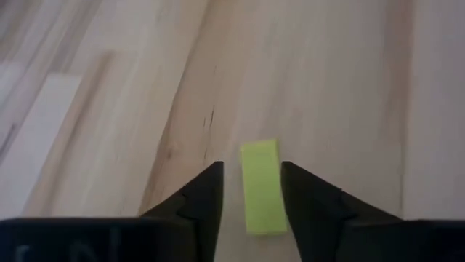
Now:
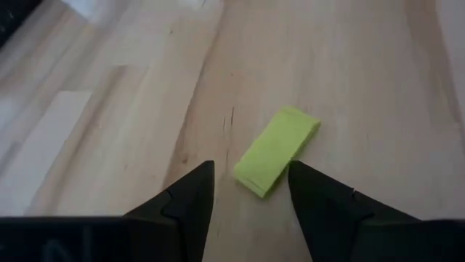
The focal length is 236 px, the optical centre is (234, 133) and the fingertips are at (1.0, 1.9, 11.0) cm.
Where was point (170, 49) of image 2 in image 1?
[157, 37]
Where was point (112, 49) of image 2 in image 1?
[100, 30]
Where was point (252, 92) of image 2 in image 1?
[231, 93]
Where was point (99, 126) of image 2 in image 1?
[91, 116]
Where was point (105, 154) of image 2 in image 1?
[97, 145]
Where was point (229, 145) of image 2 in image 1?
[207, 145]
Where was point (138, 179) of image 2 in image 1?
[128, 171]
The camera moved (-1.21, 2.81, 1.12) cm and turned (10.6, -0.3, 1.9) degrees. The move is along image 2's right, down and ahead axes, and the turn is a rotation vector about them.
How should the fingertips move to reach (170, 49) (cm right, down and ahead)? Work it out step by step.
Match in image 1: (157, 37)
Lens distortion: small
Corrected for the turn = (157, 37) rotated by (-10.6, 0.3, -1.9) degrees = (160, 87)
Shift in y = 87 - 49 = 38 px
Pixels from centre = 87 - 133 = -46 px
Depth = (focal length * move down - pixels from centre * move ahead) / shift = (236 * 2.81 - (-46) * 1.12) / 38 = (663.16 - (-51.52)) / 38 = 714.68 / 38 = 18.8 cm
Right of the camera = (x - centre x) * depth / focal length = (170 - 234) * 18.8 / 236 = -5.1 cm
Down from the camera = (y - centre y) * depth / focal length = (49 - 133) * 18.8 / 236 = -6.7 cm
From the fingertips = (right, down, depth) - fingertips = (-5.1, -6.7, 18.8) - (1.0, 1.9, 11.0) = (-6.1, -8.6, 7.8) cm
Between the fingers? no
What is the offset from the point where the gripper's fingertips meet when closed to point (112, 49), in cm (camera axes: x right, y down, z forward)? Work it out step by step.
Match in image 1: (100, 30)
Lens distortion: small
Corrected for the turn = (100, 30) rotated by (-10.6, 0.3, -1.9) degrees = (107, 83)
Shift in y = 83 - 49 = 34 px
Pixels from centre = 83 - 133 = -50 px
Depth = (focal length * move down - pixels from centre * move ahead) / shift = (236 * 2.81 - (-50) * 1.12) / 34 = (663.16 - (-56)) / 34 = 719.16 / 34 = 21.2 cm
Right of the camera = (x - centre x) * depth / focal length = (112 - 234) * 21.2 / 236 = -11.0 cm
Down from the camera = (y - centre y) * depth / focal length = (49 - 133) * 21.2 / 236 = -7.5 cm
From the fingertips = (right, down, depth) - fingertips = (-11.0, -7.5, 21.2) - (1.0, 1.9, 11.0) = (-12.0, -9.4, 10.2) cm
Between the fingers? no
